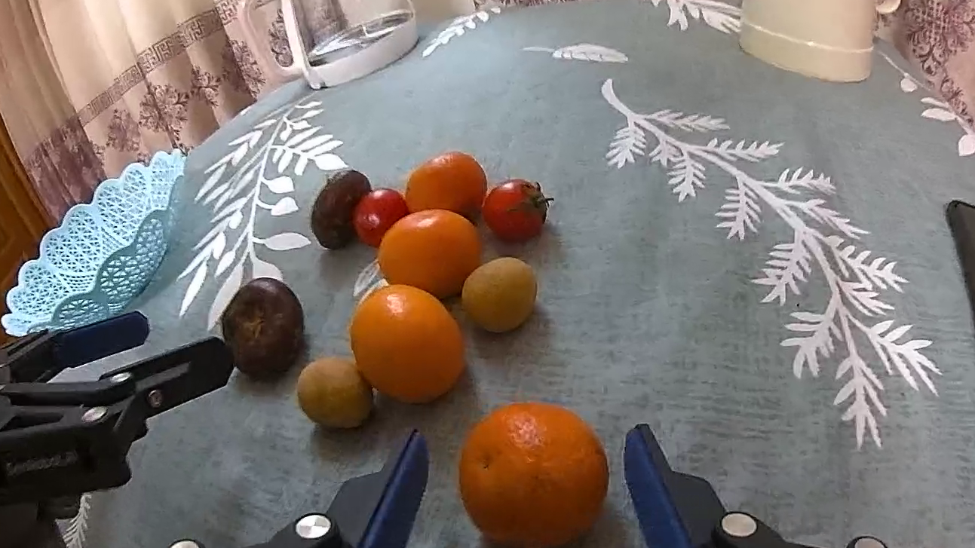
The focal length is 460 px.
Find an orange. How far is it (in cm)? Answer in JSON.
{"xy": [531, 464], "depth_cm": 10.2}
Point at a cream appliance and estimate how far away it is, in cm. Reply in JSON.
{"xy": [800, 29], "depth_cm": 26.1}
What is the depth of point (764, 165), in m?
0.208
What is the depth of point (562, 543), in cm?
10.7
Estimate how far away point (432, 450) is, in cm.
14.5
